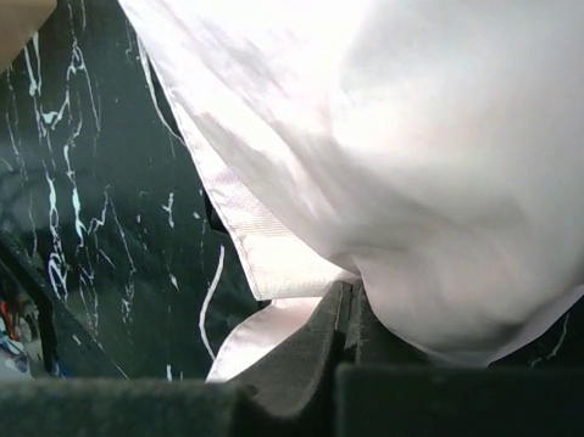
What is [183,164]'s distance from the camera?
21.4 cm

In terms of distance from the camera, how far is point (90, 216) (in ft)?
0.974

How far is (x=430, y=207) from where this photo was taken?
0.113 metres

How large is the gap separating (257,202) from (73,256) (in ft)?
0.645

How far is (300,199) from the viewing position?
145 millimetres

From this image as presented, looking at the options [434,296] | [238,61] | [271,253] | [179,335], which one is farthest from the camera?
[179,335]

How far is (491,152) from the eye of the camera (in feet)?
0.336

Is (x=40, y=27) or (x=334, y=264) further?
(x=40, y=27)

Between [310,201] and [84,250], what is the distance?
21.3 cm

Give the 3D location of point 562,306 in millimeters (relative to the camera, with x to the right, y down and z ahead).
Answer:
(59, 19, 107)

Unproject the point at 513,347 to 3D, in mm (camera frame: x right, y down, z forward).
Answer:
(52, 31, 117)

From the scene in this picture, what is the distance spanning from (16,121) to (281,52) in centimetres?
26.2

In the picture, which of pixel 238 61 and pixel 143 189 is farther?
pixel 143 189

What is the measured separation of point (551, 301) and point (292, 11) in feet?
0.303

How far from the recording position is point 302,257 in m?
0.167

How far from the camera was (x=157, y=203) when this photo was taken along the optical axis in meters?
0.238

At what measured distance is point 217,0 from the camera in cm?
15.1

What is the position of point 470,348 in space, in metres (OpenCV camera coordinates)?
(0.042, 0.031, 0.120)

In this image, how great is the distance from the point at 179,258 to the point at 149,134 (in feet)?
0.174

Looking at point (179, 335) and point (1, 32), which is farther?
point (1, 32)

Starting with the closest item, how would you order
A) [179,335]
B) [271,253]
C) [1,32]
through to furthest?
[271,253] → [179,335] → [1,32]

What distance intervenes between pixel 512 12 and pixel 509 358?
0.079 m

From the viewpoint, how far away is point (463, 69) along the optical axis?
0.104 meters
